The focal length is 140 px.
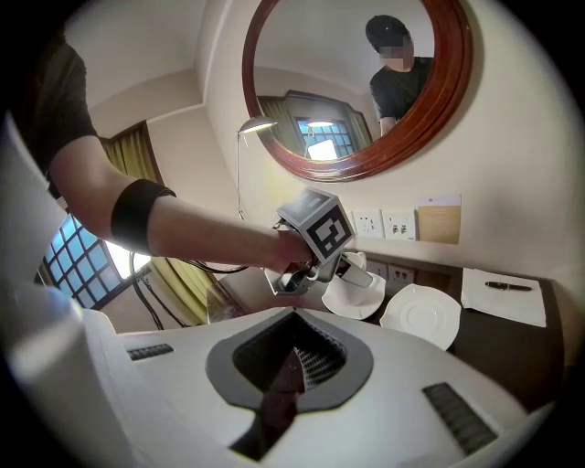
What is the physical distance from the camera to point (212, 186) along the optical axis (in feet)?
3.601

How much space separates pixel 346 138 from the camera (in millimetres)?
302

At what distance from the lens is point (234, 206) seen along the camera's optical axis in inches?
48.61

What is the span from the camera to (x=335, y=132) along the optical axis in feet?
1.035

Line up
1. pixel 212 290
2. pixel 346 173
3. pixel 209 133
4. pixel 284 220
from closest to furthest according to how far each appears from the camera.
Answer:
pixel 284 220, pixel 346 173, pixel 212 290, pixel 209 133

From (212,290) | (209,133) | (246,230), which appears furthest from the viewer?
(209,133)

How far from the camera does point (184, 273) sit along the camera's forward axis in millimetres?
1066

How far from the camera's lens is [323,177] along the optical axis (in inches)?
16.43

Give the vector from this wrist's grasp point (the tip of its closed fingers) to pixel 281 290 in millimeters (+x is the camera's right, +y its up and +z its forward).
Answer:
(-12, -31, 102)

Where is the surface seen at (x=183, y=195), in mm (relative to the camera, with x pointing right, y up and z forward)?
(-942, 355, 963)

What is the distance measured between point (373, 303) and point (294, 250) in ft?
0.700

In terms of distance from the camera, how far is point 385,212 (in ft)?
1.093

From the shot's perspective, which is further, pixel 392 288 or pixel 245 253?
pixel 392 288

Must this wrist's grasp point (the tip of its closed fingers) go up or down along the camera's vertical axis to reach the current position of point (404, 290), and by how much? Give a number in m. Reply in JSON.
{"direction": "down", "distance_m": 0.063}

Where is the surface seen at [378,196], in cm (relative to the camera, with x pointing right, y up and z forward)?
(23.0, 11.0, 33.1)

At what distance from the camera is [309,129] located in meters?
0.372

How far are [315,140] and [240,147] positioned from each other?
68.1 centimetres

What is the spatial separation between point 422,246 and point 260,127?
553 millimetres

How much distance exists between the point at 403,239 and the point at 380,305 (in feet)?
0.646

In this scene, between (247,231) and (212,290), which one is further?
(212,290)

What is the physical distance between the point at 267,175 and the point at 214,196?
690 mm

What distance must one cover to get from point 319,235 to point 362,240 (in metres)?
0.352

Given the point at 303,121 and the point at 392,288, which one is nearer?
the point at 392,288

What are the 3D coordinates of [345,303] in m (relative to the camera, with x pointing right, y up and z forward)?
(0.116, -0.148, 0.279)

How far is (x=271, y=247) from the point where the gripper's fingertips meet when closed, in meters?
0.088

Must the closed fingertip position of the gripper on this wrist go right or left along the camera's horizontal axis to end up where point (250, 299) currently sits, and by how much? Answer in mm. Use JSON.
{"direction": "left", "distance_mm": 141}

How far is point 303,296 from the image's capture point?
14.62 inches
